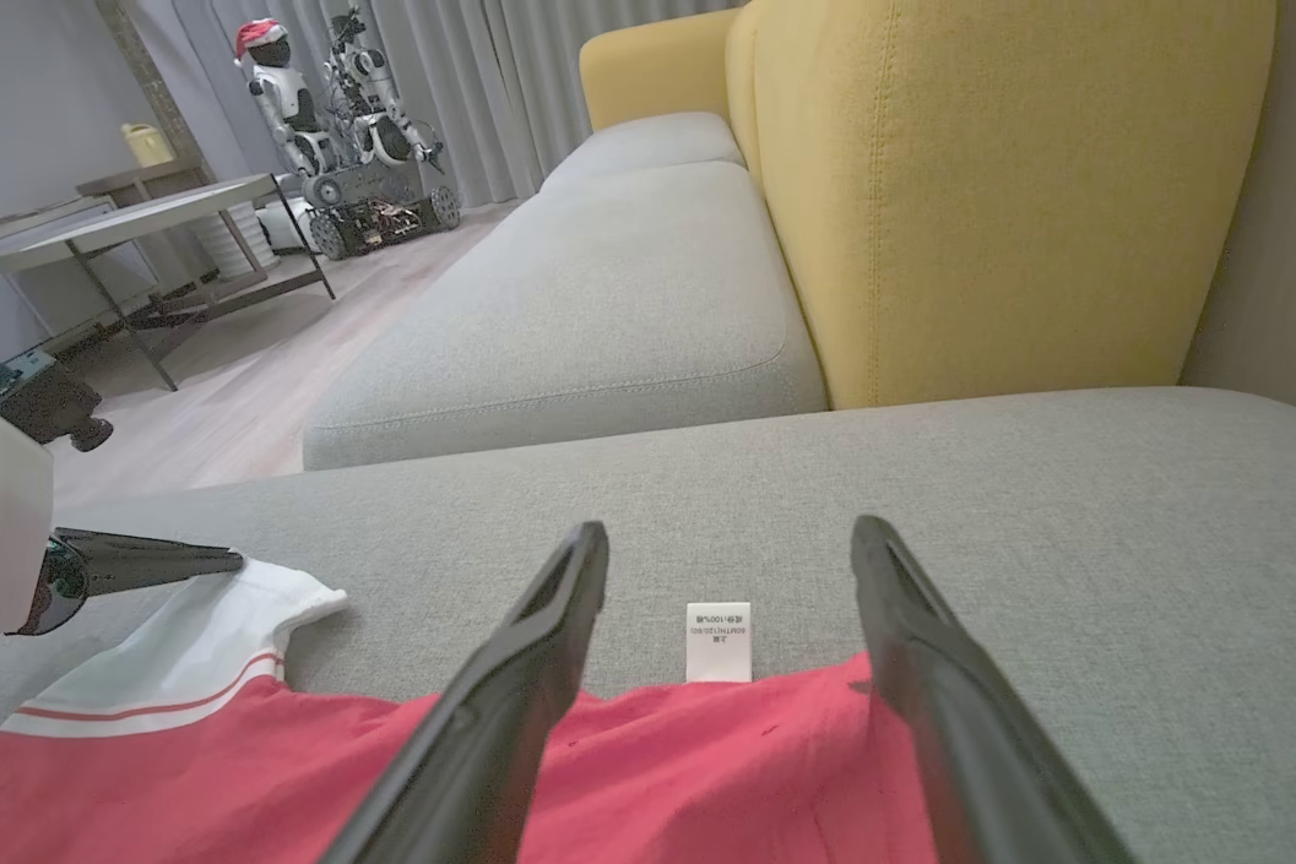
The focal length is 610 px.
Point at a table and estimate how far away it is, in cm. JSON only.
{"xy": [121, 219], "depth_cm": 162.4}
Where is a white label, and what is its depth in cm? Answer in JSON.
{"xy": [719, 640], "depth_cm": 24.1}
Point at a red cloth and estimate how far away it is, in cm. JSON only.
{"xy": [672, 784], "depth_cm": 20.1}
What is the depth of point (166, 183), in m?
2.341
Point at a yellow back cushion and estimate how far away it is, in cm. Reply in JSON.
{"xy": [990, 185], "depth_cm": 43.0}
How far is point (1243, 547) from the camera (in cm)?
27.1
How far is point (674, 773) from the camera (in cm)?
20.8
